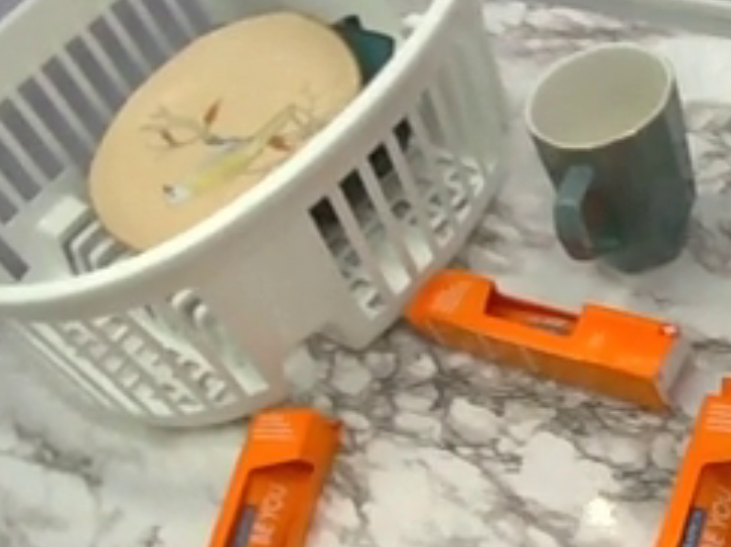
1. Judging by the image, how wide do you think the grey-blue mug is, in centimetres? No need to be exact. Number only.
7
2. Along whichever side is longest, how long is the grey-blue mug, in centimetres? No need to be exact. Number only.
12
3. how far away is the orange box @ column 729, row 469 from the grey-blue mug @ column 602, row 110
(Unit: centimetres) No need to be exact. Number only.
22
